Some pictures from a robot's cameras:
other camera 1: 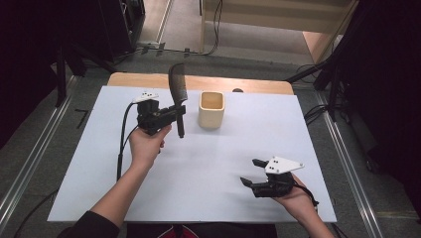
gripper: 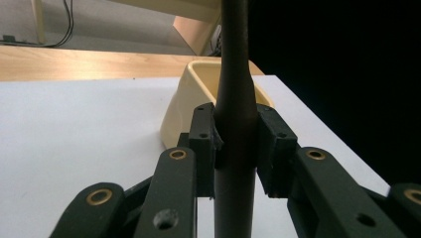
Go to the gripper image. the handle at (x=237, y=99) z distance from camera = 9.0 centimeters
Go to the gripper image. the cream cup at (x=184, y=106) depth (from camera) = 22.2 centimeters
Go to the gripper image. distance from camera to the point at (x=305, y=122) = 47.9 centimeters
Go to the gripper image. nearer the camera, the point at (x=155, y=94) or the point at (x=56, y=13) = the point at (x=155, y=94)
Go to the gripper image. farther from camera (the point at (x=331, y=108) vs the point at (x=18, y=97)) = the point at (x=331, y=108)
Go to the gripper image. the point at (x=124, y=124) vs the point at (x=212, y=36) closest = the point at (x=124, y=124)
